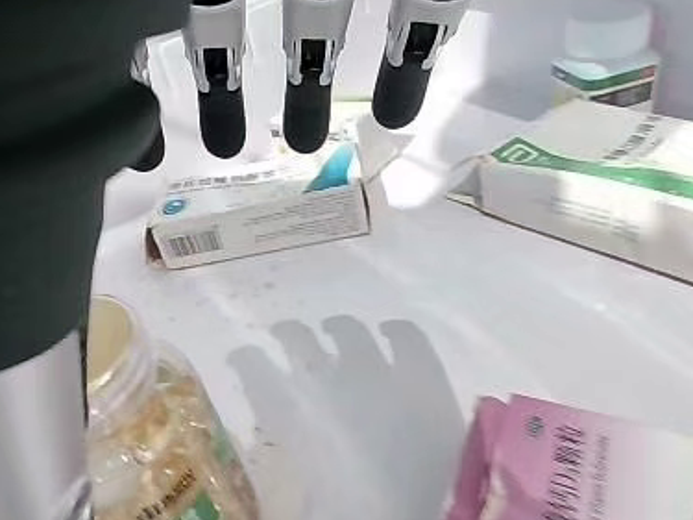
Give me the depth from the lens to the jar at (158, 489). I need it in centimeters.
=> Looks like 14.4 centimeters.
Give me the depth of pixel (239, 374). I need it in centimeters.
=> Looks like 25.6 centimeters.
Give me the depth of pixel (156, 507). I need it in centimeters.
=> Looks like 14.4 centimeters.
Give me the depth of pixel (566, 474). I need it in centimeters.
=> Looks like 16.4 centimeters.
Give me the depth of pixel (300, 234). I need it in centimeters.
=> Looks like 31.9 centimeters.
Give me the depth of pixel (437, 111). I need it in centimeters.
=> Looks like 41.3 centimeters.
